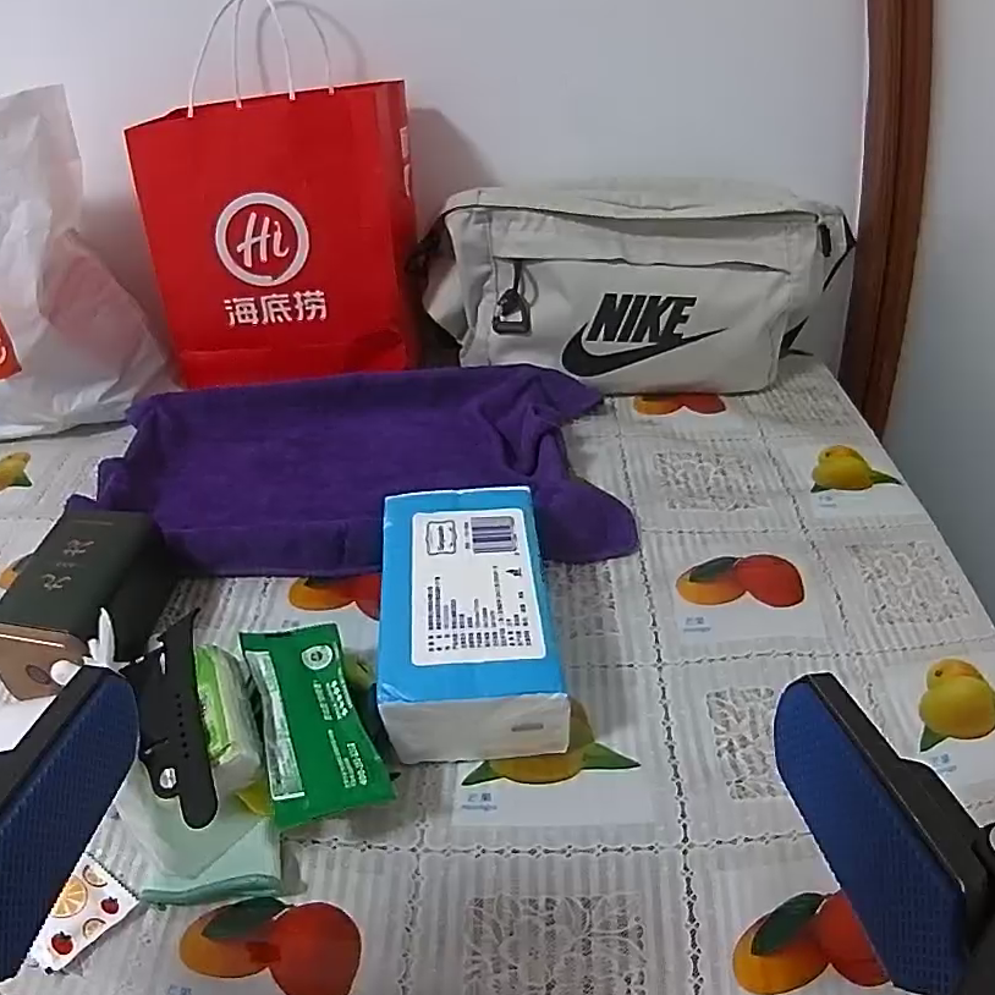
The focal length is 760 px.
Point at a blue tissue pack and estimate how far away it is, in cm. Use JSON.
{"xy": [472, 672], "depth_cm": 34.3}
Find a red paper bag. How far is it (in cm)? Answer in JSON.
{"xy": [274, 203], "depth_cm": 60.0}
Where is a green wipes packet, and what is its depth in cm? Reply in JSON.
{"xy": [322, 767], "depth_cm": 32.3}
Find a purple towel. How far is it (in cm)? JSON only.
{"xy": [268, 479], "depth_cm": 58.2}
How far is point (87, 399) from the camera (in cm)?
64.6
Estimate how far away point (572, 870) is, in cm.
30.7
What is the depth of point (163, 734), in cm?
32.9
